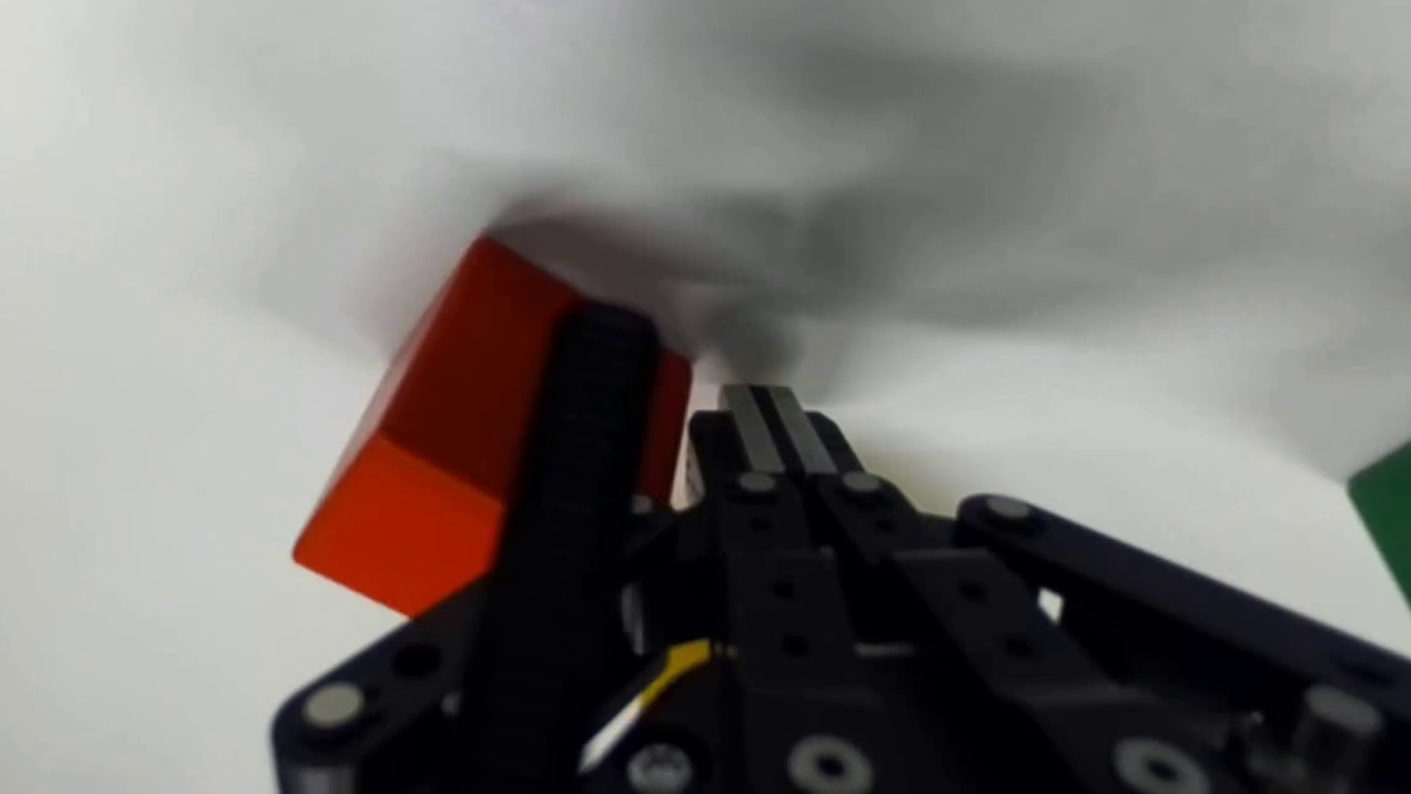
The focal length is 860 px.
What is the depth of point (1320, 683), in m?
0.09
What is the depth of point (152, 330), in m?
0.20
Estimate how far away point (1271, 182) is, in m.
0.13
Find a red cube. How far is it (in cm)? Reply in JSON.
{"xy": [412, 522], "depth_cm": 14.3}
